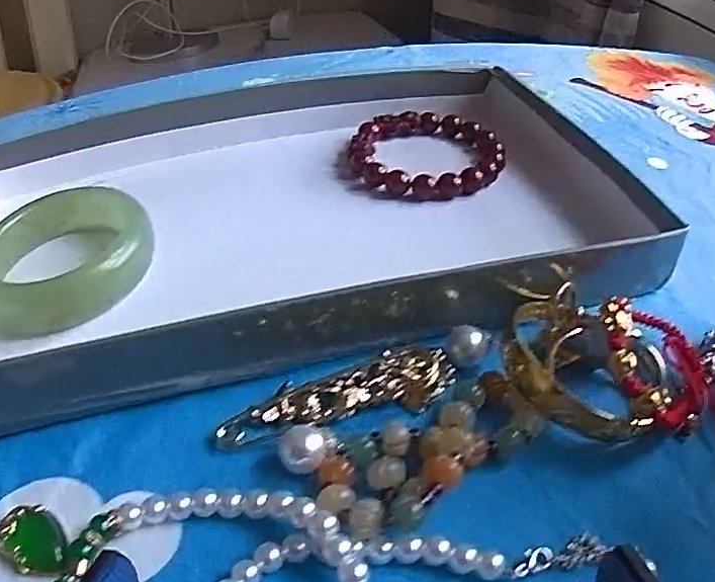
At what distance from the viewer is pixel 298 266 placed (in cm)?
24.2

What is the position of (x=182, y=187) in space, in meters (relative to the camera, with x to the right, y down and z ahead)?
(-0.083, -0.051, 0.289)

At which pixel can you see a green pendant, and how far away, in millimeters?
(31, 535), 149 millimeters

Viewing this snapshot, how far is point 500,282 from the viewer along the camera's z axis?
0.204 meters

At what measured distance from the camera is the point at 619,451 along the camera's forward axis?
0.180 m

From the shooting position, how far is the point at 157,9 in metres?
0.941

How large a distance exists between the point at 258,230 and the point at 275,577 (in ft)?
0.497

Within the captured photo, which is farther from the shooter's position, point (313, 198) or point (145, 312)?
point (313, 198)

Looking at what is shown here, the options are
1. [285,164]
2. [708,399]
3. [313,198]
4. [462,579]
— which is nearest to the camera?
[462,579]

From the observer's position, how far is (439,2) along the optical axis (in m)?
0.888

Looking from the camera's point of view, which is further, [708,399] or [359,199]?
[359,199]

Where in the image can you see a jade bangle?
(63, 261)

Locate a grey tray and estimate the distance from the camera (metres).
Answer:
(268,351), 0.192 metres

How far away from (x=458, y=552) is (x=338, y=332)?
78 mm

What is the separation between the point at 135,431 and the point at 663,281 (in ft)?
0.687

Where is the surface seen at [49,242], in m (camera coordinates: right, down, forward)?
(-0.138, -0.026, 0.257)

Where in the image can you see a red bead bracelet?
(426, 159)

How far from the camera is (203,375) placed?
7.46 inches

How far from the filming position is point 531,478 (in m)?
0.173

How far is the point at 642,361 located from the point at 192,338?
136mm

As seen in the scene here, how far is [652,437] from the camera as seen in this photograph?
0.184 m
